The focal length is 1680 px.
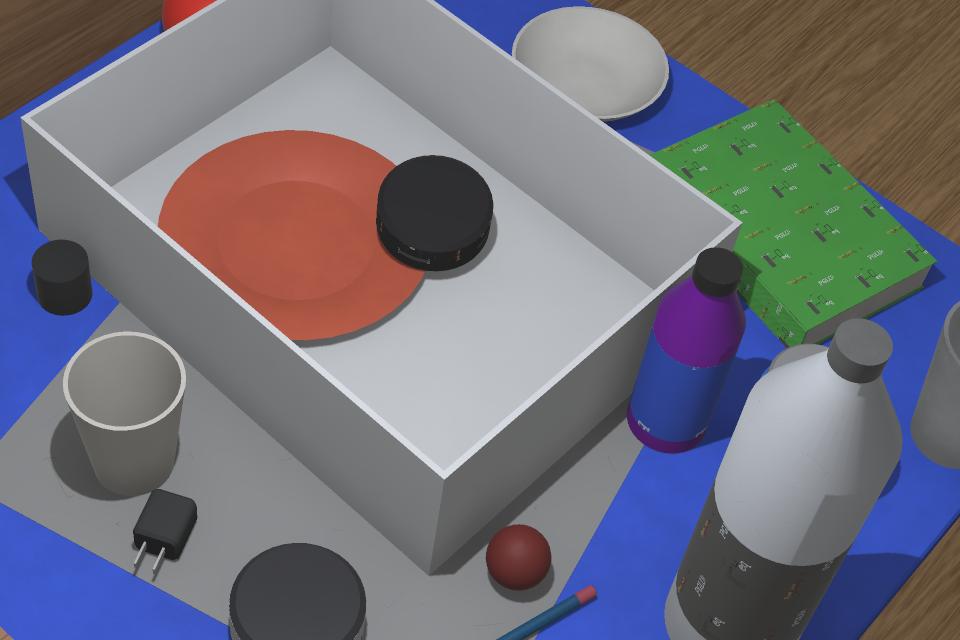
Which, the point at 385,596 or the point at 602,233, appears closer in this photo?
the point at 385,596

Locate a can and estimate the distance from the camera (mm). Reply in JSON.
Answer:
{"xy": [434, 213], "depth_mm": 1223}

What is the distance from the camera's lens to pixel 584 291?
1.260 meters

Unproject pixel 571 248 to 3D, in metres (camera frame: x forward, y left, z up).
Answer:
(1.284, -0.070, 0.054)

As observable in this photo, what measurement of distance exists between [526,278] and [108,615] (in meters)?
0.398

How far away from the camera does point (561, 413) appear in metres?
1.109

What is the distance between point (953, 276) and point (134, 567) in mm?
663

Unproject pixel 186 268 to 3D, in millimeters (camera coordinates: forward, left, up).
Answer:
(1099, 192, 34)

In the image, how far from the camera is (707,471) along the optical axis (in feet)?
3.864

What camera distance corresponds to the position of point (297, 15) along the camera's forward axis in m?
1.324

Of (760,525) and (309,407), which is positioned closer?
(760,525)

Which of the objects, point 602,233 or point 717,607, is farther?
point 602,233

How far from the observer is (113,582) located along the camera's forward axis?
1079 mm

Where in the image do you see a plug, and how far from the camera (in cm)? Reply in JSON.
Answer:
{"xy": [164, 526], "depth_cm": 107.7}

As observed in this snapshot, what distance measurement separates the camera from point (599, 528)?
3.743ft

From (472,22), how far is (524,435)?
481 mm

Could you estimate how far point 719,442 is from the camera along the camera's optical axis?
3.916 feet

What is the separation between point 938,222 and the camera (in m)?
2.593

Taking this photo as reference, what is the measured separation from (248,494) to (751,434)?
1.230ft
